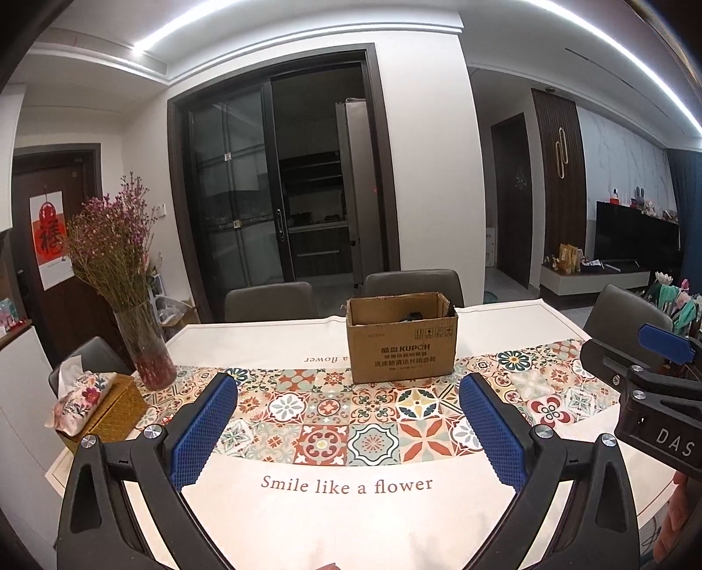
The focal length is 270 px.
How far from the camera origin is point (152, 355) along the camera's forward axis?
59.3 centimetres

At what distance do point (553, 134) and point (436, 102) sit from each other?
172.0 centimetres

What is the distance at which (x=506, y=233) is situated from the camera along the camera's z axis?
3.211m

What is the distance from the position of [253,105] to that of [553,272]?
3.011 meters

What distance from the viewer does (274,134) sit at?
153.0 cm

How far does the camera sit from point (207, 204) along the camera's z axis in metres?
1.745

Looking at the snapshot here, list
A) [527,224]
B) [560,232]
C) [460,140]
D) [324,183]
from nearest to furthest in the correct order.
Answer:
[460,140], [560,232], [527,224], [324,183]

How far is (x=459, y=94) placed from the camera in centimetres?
125.6

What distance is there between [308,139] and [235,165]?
209.0 centimetres

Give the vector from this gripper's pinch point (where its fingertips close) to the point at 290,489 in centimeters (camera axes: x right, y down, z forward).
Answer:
(-9.4, 27.5, 22.1)

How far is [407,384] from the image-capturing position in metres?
0.580

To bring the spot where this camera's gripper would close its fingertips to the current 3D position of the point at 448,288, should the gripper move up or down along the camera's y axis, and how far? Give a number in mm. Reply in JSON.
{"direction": "up", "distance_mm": 71}

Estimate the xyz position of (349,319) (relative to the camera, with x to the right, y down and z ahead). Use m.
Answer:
(0.004, 0.047, 0.598)

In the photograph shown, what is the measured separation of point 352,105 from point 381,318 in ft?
5.369

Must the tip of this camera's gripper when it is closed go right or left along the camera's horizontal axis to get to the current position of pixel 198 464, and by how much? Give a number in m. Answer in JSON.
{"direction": "left", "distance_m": 0.053}

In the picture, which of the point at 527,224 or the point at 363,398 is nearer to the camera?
the point at 363,398

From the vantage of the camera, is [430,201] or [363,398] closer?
[363,398]

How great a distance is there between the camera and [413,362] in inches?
22.40

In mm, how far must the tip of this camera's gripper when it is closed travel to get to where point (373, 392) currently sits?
475

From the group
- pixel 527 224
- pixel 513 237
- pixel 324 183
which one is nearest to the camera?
pixel 527 224

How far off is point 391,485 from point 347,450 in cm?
10.8

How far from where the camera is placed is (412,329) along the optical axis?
0.538 meters

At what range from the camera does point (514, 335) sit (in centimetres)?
68.8

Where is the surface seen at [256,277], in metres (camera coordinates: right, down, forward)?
(-0.688, -0.157, 1.945)

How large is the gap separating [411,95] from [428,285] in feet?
4.135

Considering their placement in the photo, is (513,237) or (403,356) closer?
(403,356)

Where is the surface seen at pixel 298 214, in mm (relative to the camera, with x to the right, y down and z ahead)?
(-741, -1254, 3868)
